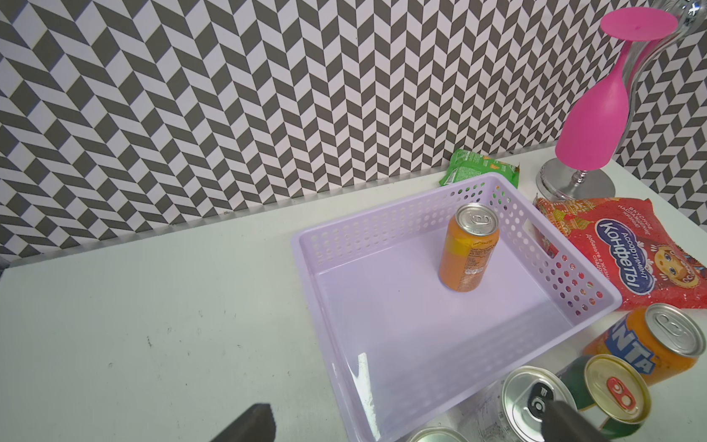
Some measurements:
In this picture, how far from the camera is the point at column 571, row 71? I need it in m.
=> 0.540 m
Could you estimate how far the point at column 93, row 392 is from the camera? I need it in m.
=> 0.357 m
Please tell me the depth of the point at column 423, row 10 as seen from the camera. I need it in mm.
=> 420 mm
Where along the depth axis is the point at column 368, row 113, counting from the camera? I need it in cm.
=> 49.5 cm
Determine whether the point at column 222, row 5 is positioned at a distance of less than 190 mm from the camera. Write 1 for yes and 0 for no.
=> 0
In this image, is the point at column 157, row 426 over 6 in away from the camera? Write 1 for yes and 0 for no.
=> 1
